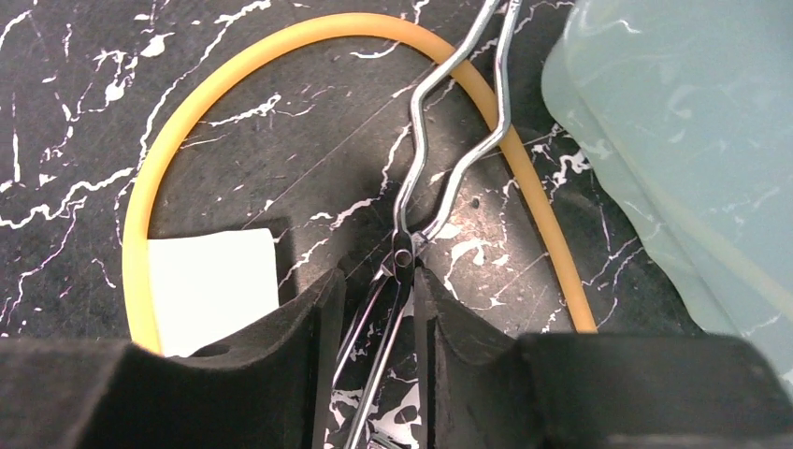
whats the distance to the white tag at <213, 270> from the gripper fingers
Approximately 6 centimeters

